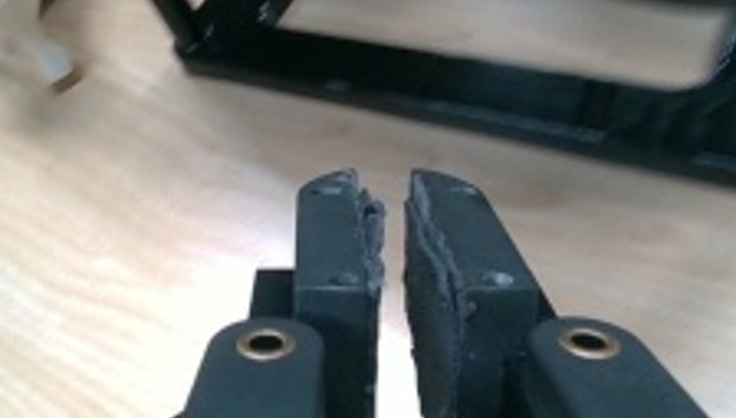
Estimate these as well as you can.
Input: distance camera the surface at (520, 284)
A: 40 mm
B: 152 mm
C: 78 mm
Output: C
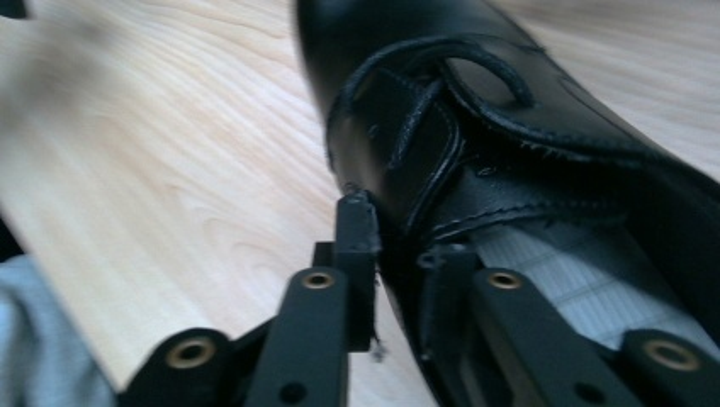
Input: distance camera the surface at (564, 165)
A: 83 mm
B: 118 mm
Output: A
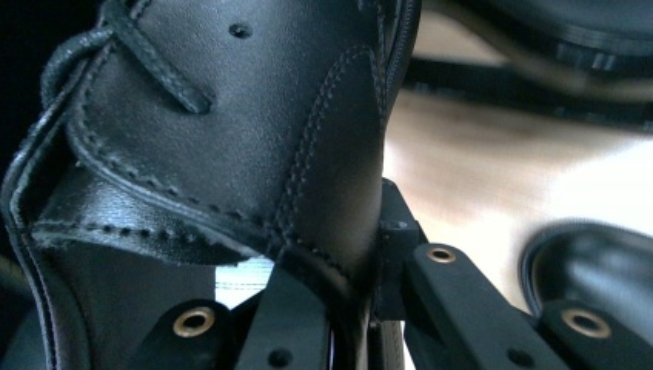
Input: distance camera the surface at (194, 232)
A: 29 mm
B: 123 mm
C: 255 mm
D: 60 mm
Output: D
